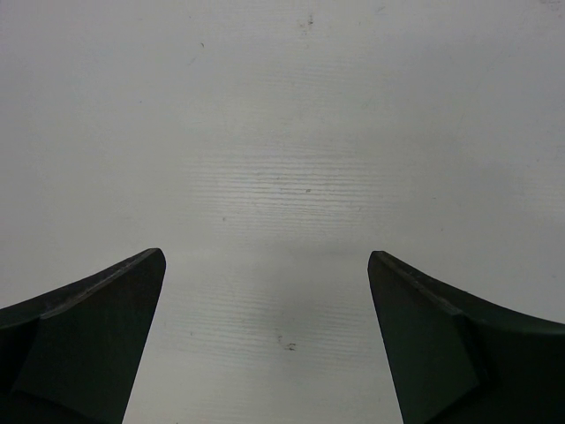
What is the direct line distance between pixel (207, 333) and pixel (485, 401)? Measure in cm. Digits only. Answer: 24.6
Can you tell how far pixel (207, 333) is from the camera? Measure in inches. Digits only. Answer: 11.3
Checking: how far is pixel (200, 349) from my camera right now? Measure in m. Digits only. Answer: 0.286
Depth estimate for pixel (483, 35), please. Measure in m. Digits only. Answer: 0.281
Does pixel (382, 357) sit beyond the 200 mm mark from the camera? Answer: yes
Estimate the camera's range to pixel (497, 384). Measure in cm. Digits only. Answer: 6.5
